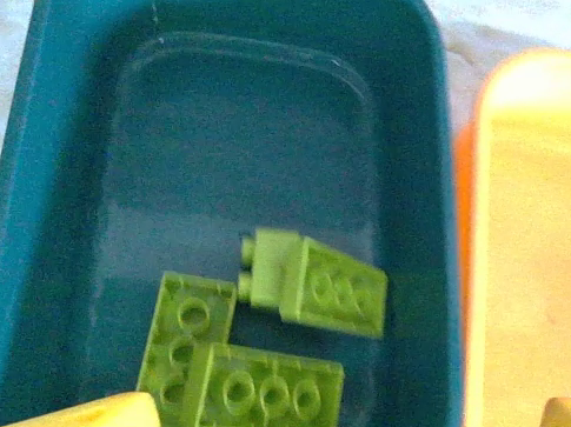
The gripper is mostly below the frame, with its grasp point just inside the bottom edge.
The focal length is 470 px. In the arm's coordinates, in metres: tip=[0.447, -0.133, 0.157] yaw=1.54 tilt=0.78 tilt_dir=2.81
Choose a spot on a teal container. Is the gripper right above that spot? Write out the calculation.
Teal container: pixel (200, 105)
Where the gripper would land: (276, 401)
Error right in the image ≈ -0.044 m
Error up in the image ≈ 0.146 m
Image right, in the arm's axes = (cos(yaw), sin(yaw)) = (cos(1.54), sin(1.54)) = (0.031, 1.000)
Image up, in the arm's axes = (-sin(yaw), cos(yaw)) = (-1.000, 0.031)
Move = error right * image right + error up * image up = -0.044 * (0.031, 1.000) + 0.146 * (-1.000, 0.031) = (-0.147, -0.039) m
Target = tip + move = (0.447, -0.133) + (-0.147, -0.039) = (0.300, -0.172) m
Distance to move = sqrt((-0.147)^2 + (-0.039)^2) = 0.152 m
Lined up (within 0.02 m)? 0.152 >= 0.02, so no
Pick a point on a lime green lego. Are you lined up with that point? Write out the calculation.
Lime green lego: pixel (247, 394)
Where the gripper would land: (276, 401)
Error right in the image ≈ -0.012 m
Error up in the image ≈ 0.003 m
Image right, in the arm's axes = (cos(yaw), sin(yaw)) = (cos(1.54), sin(1.54)) = (0.031, 1.000)
Image up, in the arm's axes = (-sin(yaw), cos(yaw)) = (-1.000, 0.031)
Move = error right * image right + error up * image up = -0.012 * (0.031, 1.000) + 0.003 * (-1.000, 0.031) = (-0.003, -0.012) m
Target = tip + move = (0.447, -0.133) + (-0.003, -0.012) = (0.444, -0.145) m
Distance to move = sqrt((-0.003)^2 + (-0.012)^2) = 0.012 m
Lined up (within 0.02 m)? 0.012 < 0.02, so yes
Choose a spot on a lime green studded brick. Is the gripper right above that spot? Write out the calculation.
Lime green studded brick: pixel (333, 291)
Where the gripper would land: (276, 401)
Error right in the image ≈ 0.022 m
Error up in the image ≈ 0.046 m
Image right, in the arm's axes = (cos(yaw), sin(yaw)) = (cos(1.54), sin(1.54)) = (0.031, 1.000)
Image up, in the arm's axes = (-sin(yaw), cos(yaw)) = (-1.000, 0.031)
Move = error right * image right + error up * image up = 0.022 * (0.031, 1.000) + 0.046 * (-1.000, 0.031) = (-0.045, 0.023) m
Target = tip + move = (0.447, -0.133) + (-0.045, 0.023) = (0.402, -0.110) m
Distance to move = sqrt((-0.045)^2 + 0.023^2) = 0.051 m
Lined up (within 0.02 m)? 0.051 >= 0.02, so no
